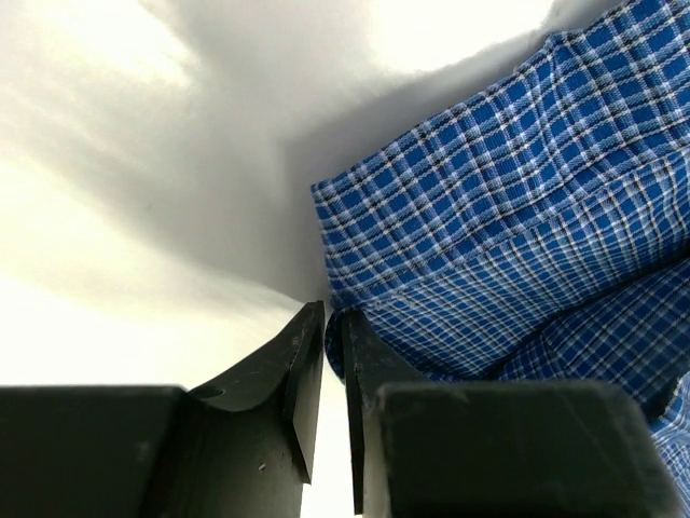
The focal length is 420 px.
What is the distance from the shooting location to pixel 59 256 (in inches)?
4.96

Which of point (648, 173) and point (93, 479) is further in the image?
point (648, 173)

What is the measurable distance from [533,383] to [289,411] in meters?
0.06

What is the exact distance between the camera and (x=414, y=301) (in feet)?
0.46

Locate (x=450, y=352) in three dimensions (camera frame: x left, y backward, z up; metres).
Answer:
(-0.038, -0.158, -0.033)

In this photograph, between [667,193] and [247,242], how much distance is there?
130mm

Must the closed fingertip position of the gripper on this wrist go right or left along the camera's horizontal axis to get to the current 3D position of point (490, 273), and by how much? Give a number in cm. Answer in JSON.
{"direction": "right", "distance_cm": 5.2}

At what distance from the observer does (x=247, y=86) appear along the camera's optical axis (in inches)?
4.05

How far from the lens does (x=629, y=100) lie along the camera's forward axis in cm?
11.4

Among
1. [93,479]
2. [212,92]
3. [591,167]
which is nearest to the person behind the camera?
[93,479]

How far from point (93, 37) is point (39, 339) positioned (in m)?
0.11

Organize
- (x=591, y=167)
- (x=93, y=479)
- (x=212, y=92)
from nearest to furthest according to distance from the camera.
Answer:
1. (x=93, y=479)
2. (x=212, y=92)
3. (x=591, y=167)

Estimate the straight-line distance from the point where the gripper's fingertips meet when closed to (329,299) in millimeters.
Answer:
6

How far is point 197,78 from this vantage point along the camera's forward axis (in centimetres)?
10.0

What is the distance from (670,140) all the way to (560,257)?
4.3cm

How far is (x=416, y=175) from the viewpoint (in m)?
0.12

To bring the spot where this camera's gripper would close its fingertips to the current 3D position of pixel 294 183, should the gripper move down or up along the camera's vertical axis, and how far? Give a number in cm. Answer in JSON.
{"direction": "up", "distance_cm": 4.0}

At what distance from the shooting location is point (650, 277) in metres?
0.14

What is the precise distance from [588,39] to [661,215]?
6.1cm

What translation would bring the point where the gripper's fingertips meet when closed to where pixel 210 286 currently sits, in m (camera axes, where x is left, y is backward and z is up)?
(0.041, 0.007, 0.009)

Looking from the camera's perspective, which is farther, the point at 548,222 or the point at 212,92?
the point at 548,222

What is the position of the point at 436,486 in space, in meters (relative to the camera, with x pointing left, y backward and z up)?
(-0.006, -0.029, -0.015)

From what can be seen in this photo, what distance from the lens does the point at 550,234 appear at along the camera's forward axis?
0.13m

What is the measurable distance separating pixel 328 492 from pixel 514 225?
220 millimetres

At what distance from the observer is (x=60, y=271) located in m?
0.13

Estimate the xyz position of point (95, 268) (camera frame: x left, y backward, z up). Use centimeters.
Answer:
(7.9, -13.1, -0.1)
